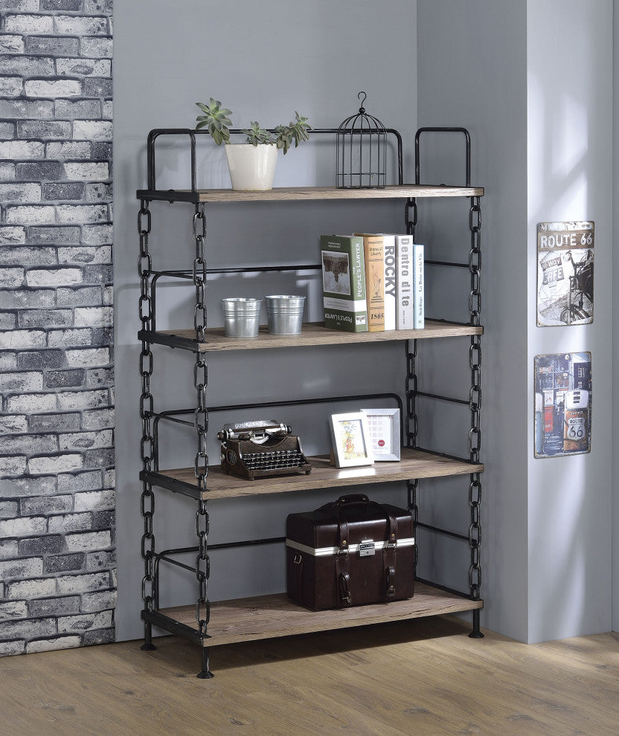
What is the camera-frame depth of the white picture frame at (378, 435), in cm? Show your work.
Edges: (380, 408), (380, 461)
Actual size across the line of sight ≈ 18.4 cm
Size in the image = 461 - 408 = 53 px
Focal length ≈ 1780 px
Distance from the camera = focal length * actual size / size in the image = 1780 * 18.4 / 53 = 618.0 cm
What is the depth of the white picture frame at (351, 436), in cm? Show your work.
Edges: (348, 412), (355, 467)
Actual size across the line of sight ≈ 18.9 cm
Size in the image = sqrt((355 - 348)^2 + (467 - 412)^2) = 55 px
Distance from the camera = focal length * actual size / size in the image = 1780 * 18.9 / 55 = 611.7 cm
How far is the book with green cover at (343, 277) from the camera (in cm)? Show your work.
Edges: (341, 235), (346, 331)
Actual size across the line of sight ≈ 31.6 cm
Size in the image = sqrt((346 - 341)^2 + (331 - 235)^2) = 96 px
Distance from the camera = focal length * actual size / size in the image = 1780 * 31.6 / 96 = 585.9 cm
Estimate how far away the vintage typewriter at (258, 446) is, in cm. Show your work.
Edges: (220, 454), (301, 445)
Actual size across the line of sight ≈ 26.8 cm
Size in the image = sqrt((301 - 220)^2 + (454 - 445)^2) = 81 px
Distance from the camera = focal length * actual size / size in the image = 1780 * 26.8 / 81 = 588.9 cm
